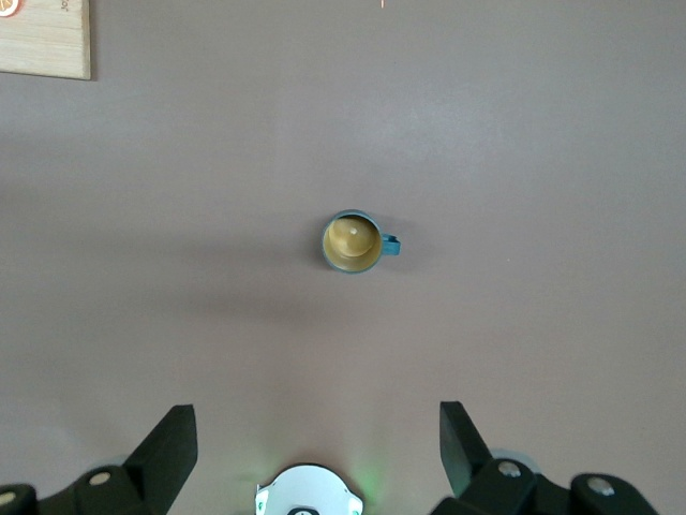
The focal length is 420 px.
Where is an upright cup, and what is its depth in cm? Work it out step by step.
Pixel: (354, 241)
Opposite edges: (343, 212), (371, 267)
Span in the image = √((371 − 343)² + (267 − 212)²) = 62 px
Physical span ≈ 9.3 cm
Distance = focal length × physical span ÷ span in the image = 420 × 9.3 ÷ 62 = 63.0 cm
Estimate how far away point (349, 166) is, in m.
0.617
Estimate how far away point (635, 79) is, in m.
0.576
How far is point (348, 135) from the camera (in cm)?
60.8
